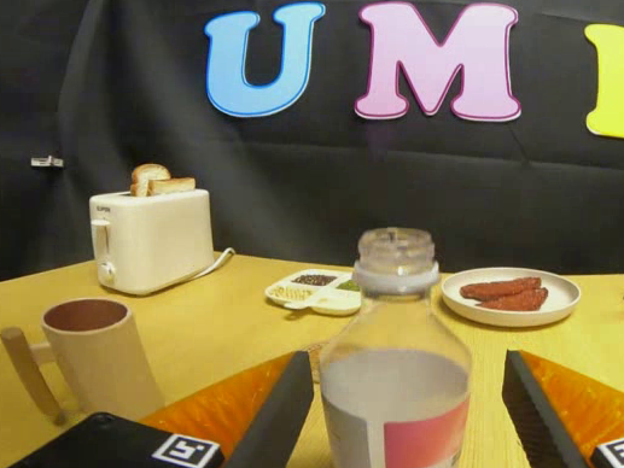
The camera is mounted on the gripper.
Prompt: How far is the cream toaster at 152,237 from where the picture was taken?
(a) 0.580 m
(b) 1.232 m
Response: a

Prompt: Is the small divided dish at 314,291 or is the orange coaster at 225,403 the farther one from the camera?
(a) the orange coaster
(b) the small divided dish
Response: b

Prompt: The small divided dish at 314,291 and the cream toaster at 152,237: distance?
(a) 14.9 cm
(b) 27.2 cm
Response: b

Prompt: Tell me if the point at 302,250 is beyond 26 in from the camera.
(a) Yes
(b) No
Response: a

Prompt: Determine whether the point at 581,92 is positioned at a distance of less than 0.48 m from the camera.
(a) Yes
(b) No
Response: b

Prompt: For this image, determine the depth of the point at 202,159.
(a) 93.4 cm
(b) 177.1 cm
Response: a

